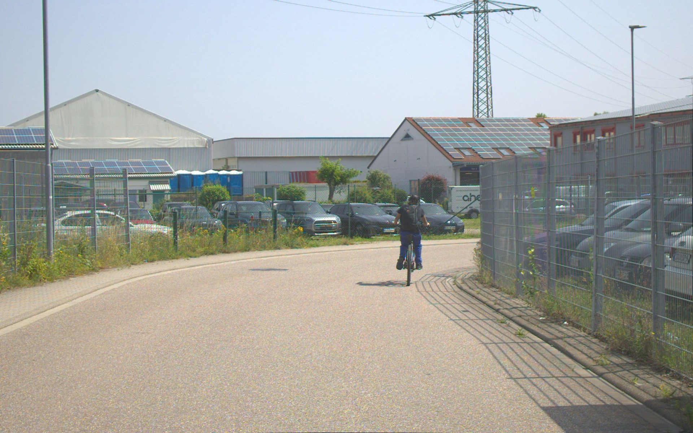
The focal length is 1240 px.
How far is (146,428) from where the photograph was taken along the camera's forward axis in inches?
317

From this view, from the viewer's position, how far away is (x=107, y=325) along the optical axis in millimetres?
14265

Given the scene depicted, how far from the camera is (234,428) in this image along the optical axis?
798 cm

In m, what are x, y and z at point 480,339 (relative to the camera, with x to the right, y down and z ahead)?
(1.46, 1.35, 13.21)

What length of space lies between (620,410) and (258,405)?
2598 mm

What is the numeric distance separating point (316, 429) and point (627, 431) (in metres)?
2.04

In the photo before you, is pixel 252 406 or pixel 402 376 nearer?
pixel 252 406

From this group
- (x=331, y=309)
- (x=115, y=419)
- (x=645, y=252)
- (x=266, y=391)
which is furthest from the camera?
(x=331, y=309)

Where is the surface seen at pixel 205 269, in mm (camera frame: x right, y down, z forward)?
(-2854, 1163, 25522)

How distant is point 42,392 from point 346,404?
2333 millimetres

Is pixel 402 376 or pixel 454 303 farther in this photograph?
pixel 454 303

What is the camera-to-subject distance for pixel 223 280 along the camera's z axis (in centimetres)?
2220

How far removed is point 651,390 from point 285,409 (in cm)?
293

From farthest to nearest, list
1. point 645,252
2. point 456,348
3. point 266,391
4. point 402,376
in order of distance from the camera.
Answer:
point 456,348, point 645,252, point 402,376, point 266,391

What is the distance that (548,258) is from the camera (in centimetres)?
1646

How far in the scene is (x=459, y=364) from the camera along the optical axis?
1121 centimetres

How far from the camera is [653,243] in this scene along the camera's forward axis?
11.0 m

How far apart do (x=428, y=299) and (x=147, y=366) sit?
8267mm

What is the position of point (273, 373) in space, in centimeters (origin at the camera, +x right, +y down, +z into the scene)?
(-60, 137, 1053)

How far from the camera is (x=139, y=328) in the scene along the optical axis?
1399 centimetres

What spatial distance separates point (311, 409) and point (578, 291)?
642 centimetres

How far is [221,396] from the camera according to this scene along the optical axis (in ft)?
30.4

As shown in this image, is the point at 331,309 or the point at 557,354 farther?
the point at 331,309
